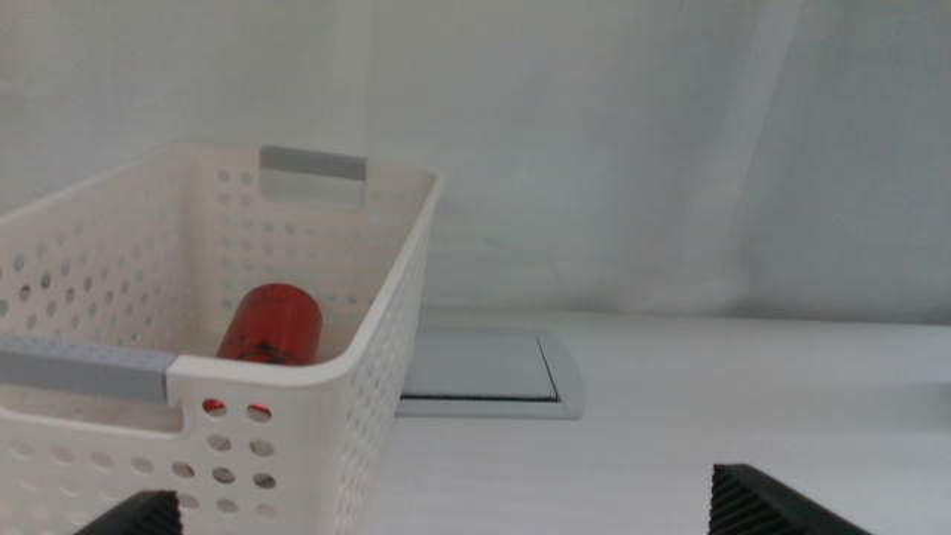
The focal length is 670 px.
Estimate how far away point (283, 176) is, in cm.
46.6
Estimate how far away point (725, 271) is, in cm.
60.1
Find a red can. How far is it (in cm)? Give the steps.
Pixel: (272, 336)
Opposite edges: (234, 319), (320, 328)
Size in pixels = sqrt((320 - 234)**2 + (328 - 319)**2) = 86 px
Physical size ~ 5.3 cm
Distance = focal length * physical size / size in pixels = 670 * 5.3 / 86 = 41.3 cm
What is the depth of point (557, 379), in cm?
47.4
